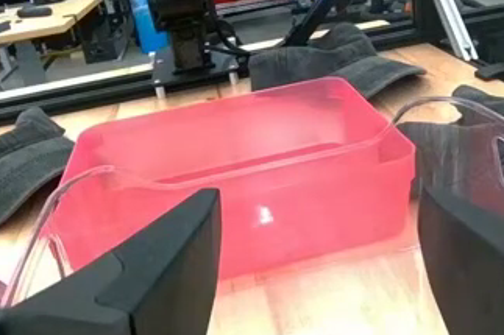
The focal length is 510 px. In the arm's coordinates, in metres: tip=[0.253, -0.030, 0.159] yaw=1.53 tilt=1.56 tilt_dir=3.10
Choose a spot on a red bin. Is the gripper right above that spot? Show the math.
Red bin: at (259, 178)
Where the gripper would land: below the image
Gap right in the image ≈ -0.034 m
Gap up in the image ≈ 0.205 m
Image right, in the arm's axes = (cos(yaw), sin(yaw)) = (cos(1.53), sin(1.53)) = (0.041, 0.999)
Image up, in the arm's axes = (-sin(yaw), cos(yaw)) = (-0.999, 0.041)
Move = gap right × image right + gap up × image up = -0.034 × (0.041, 0.999) + 0.205 × (-0.999, 0.041) = (-0.206, -0.026) m
New position = tip + move = (0.253, -0.030) + (-0.206, -0.026) = (0.047, -0.056) m
Length of the move = √((-0.206)² + (-0.026)²) = 0.208 m
Lined up (within 0.02 m)? 0.208 ≥ 0.02, so no
